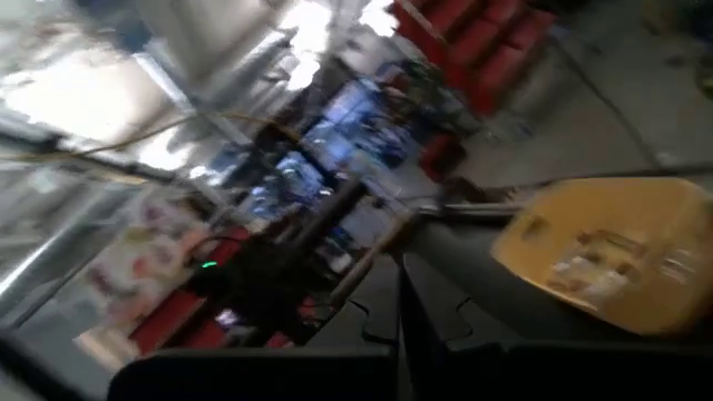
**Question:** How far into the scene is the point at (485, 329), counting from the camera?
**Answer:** 6.2 centimetres

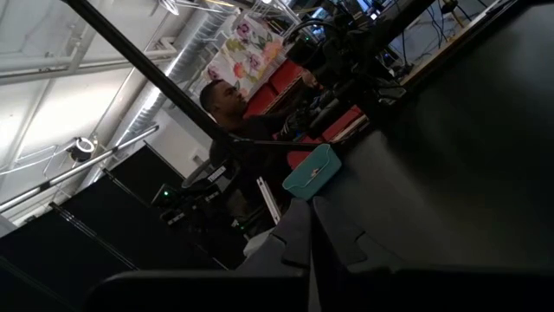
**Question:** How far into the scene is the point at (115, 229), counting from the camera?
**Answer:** 239.6 centimetres

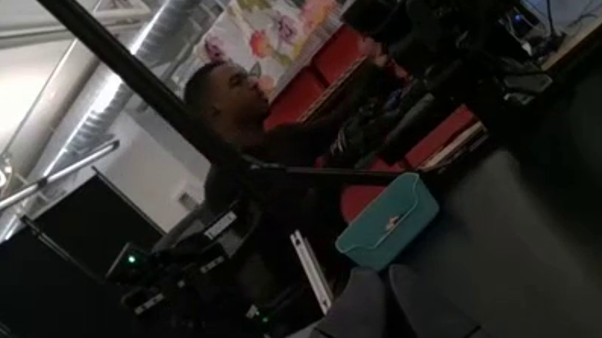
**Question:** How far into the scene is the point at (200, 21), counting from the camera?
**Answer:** 513.1 centimetres

